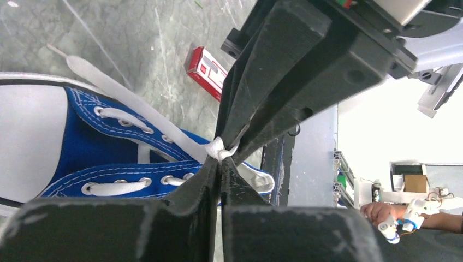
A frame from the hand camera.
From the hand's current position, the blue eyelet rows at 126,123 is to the left.
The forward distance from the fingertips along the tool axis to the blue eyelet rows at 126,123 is 0.03 metres.
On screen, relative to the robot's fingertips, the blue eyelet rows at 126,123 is higher.
